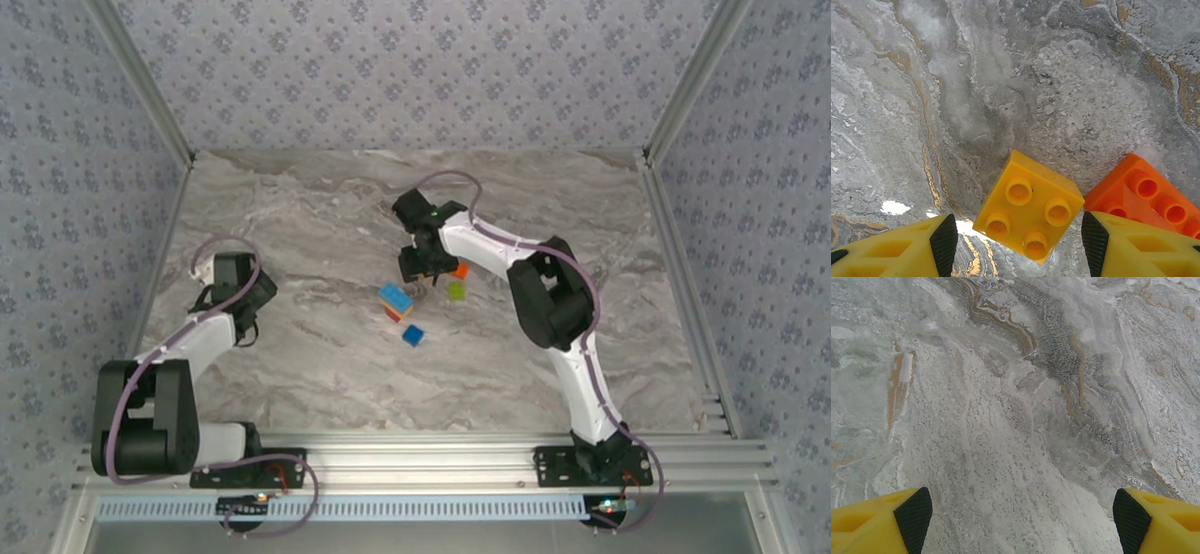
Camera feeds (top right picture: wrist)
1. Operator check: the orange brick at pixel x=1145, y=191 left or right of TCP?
Right, that's it.
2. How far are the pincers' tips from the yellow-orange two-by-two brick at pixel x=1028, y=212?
It measures 1.4 centimeters.
